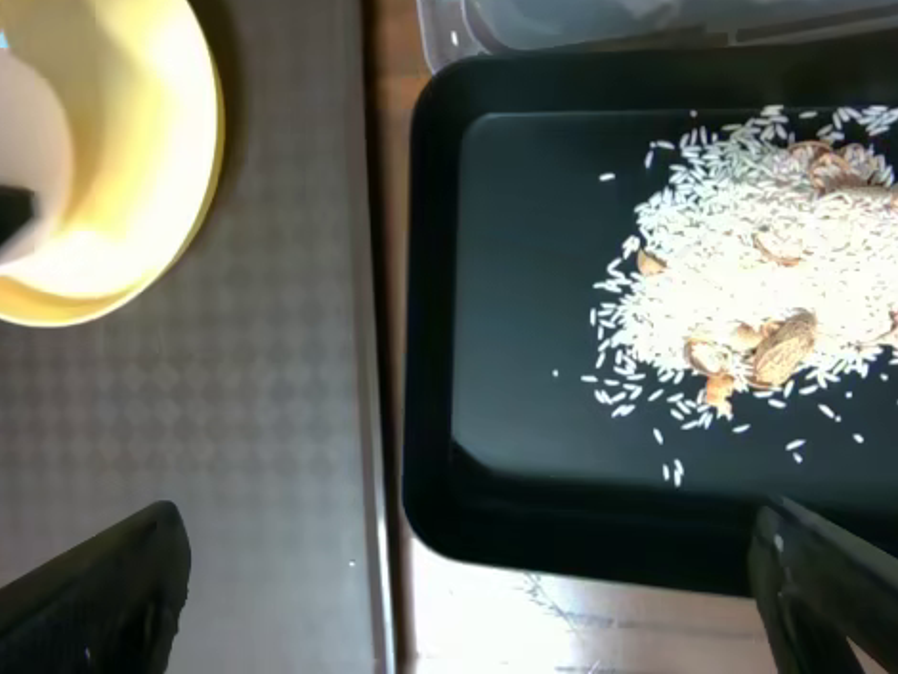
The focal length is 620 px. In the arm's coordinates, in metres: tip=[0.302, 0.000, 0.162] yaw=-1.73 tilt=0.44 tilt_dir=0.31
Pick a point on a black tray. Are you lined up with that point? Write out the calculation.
Black tray: at (535, 491)
Spot straight below the gripper: (542, 397)
Offset right in the image ~ -0.002 m
Offset up in the image ~ -0.041 m
Image right, in the arm's axes = (cos(yaw), sin(yaw)) = (cos(-1.73), sin(-1.73)) = (-0.159, -0.987)
Image up, in the arm's axes = (-sin(yaw), cos(yaw)) = (0.987, -0.159)
Move = offset right * image right + offset up * image up = -0.002 * (-0.159, -0.987) + (-0.041) * (0.987, -0.159) = (-0.040, 0.008) m
Goal = tip + move = (0.302, 0.000) + (-0.040, 0.008) = (0.262, 0.008) m
Length of the move = sqrt((-0.040)**2 + 0.008**2) = 0.041 m
Lined up (within 0.02 m)? 0.041 >= 0.02, so no
